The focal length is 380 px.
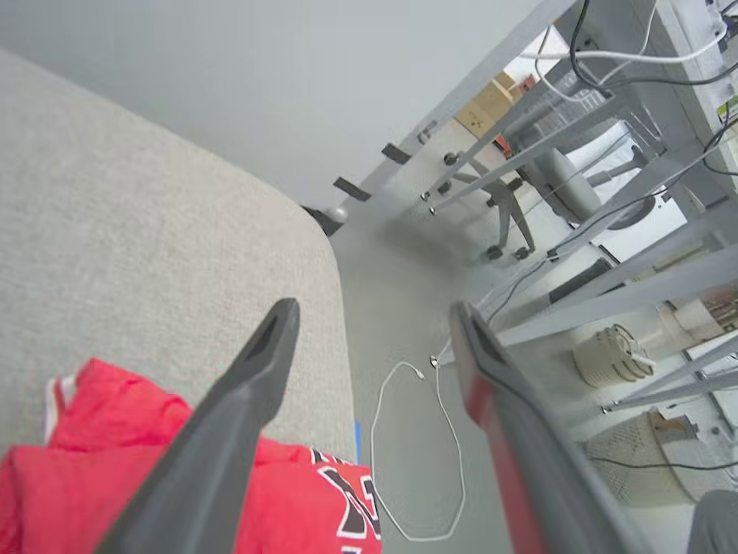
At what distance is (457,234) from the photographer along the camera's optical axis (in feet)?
5.82

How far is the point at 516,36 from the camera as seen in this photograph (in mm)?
443

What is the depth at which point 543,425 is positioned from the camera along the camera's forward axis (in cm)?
6.8

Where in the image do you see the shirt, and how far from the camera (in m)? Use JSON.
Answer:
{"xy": [100, 462], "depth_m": 0.139}

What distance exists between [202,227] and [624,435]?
1.54m

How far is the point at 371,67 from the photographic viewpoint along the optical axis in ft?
1.55

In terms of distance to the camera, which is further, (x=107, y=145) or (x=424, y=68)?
(x=424, y=68)

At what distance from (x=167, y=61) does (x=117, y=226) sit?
1.039ft

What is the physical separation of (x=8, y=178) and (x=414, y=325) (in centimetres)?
108.1

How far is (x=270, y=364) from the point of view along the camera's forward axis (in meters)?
0.08

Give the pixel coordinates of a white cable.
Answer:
(373, 432)

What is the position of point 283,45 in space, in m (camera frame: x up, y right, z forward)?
(0.275, -0.102, 0.440)

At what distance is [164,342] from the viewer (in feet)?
0.72

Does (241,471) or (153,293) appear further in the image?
(153,293)

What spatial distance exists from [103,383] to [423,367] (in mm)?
1022

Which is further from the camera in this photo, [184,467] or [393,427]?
[393,427]

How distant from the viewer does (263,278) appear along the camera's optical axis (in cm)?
30.6

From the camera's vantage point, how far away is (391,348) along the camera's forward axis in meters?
1.07

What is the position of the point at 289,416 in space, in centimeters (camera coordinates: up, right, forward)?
(-9.7, -5.6, 26.1)
